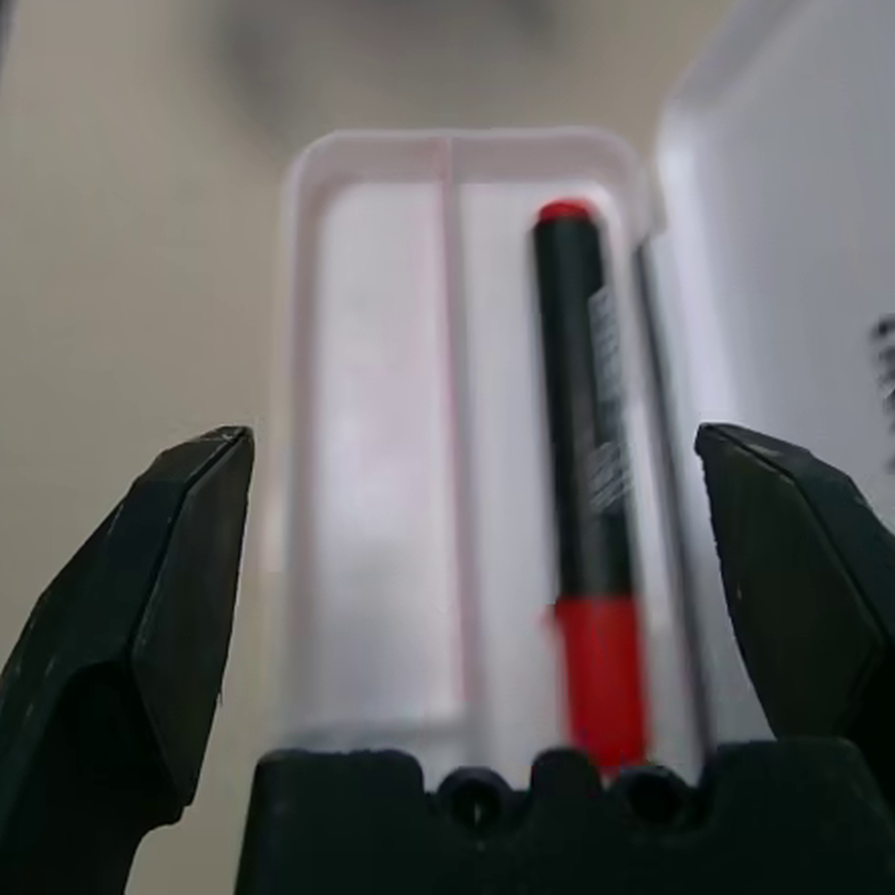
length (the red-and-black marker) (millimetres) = 121
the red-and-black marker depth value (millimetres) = 165
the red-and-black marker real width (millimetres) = 14
